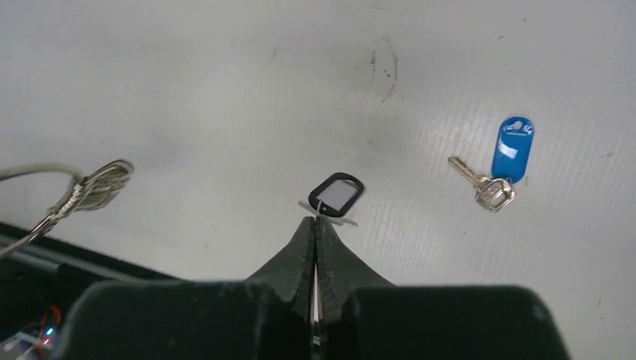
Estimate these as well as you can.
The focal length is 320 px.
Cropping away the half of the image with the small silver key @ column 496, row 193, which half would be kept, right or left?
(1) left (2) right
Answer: 1
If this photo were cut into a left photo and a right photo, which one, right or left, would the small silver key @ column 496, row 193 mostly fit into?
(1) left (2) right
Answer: 2
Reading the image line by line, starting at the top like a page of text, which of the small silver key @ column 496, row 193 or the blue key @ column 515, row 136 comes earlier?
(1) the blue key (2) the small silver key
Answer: 1
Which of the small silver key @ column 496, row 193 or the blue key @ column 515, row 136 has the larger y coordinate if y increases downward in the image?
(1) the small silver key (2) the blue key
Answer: 1
